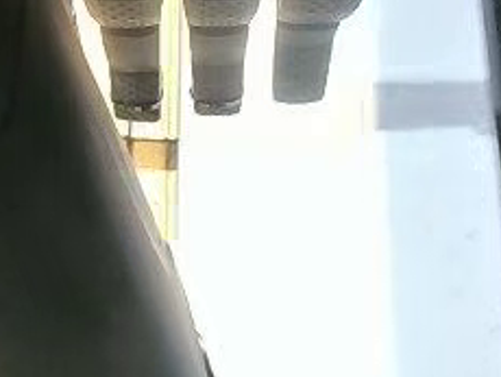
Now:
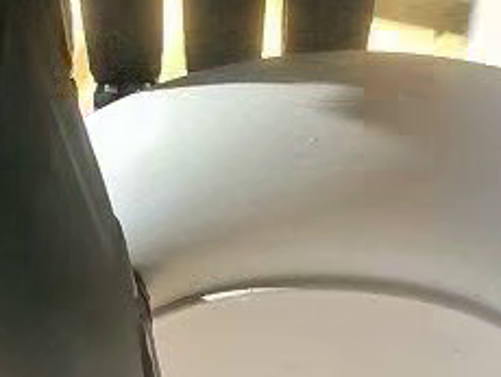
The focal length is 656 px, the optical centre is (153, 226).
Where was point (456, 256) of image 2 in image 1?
out of view
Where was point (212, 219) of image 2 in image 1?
out of view
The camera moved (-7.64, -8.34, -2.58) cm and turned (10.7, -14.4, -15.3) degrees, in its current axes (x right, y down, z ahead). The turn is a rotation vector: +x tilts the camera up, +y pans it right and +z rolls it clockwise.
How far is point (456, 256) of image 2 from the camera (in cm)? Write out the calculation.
In image 1: out of view, so can't triangulate
Depth by eye ≈ 12.2 cm
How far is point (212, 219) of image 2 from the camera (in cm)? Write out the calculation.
In image 1: out of view, so can't triangulate
Depth by eye ≈ 11.9 cm
